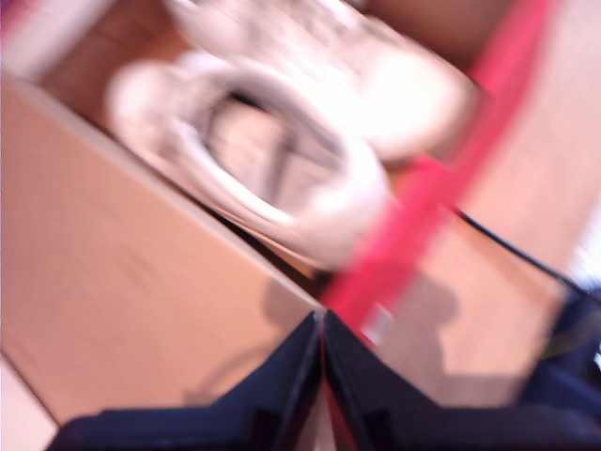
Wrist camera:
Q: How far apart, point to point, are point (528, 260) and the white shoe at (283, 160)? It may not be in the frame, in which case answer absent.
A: 17.3 cm.
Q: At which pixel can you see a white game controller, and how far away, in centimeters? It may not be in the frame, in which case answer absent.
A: absent
